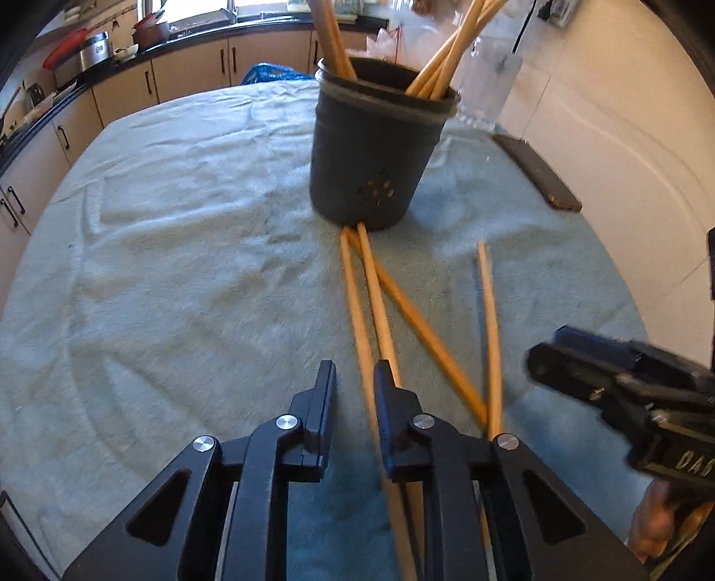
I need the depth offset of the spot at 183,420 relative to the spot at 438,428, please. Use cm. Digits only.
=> 3.2
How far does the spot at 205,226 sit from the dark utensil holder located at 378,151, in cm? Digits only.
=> 12.5
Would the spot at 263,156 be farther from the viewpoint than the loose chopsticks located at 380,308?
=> yes
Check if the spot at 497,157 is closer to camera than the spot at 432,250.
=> no
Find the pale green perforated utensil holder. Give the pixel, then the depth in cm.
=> not in view
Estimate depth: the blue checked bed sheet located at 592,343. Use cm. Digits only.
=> not found
